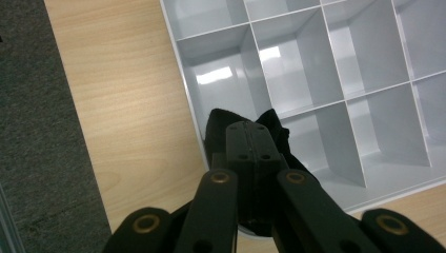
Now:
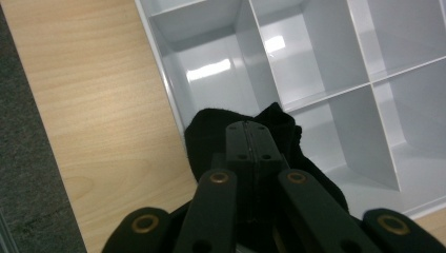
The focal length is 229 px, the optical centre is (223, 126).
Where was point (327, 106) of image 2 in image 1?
[314, 117]
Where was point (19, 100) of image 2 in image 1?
[31, 104]
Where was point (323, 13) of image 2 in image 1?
[311, 43]
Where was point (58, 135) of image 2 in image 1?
[93, 137]
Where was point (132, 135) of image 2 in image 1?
[153, 138]
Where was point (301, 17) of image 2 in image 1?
[295, 42]
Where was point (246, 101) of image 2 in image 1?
[246, 109]
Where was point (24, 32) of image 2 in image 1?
[70, 53]
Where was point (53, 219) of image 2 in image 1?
[58, 219]
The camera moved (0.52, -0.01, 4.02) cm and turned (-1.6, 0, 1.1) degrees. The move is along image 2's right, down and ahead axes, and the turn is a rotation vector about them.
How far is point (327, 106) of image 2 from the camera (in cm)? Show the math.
Match in image 1: (314, 117)
Lens distortion: small
Without the rotation = (314, 117) rotated by (1.6, 0, -1.1) degrees = (314, 109)
Disparity in x = 314 - 327 = -13 px
Pixels from centre = 314 - 223 = 91 px
Depth = (focal length × move right - pixels from centre × move ahead) / disparity = (229 × 0.52 - 91 × 4.02) / (-13) = (119.08 - 365.82) / (-13) = -246.74 / (-13) = 19.0 cm
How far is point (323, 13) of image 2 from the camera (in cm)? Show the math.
Match in image 1: (311, 43)
Lens distortion: small
Without the rotation = (311, 43) rotated by (1.6, 0, -1.1) degrees = (310, 34)
Disparity in y = 34 - 13 = 21 px
Pixels from centre = 34 - 126 = -92 px
Depth = (focal length × move down - pixels from centre × move ahead) / disparity = (229 × (-0.01) - (-92) × 4.02) / 21 = (-2.29 - (-369.84)) / 21 = 367.55 / 21 = 17.5 cm
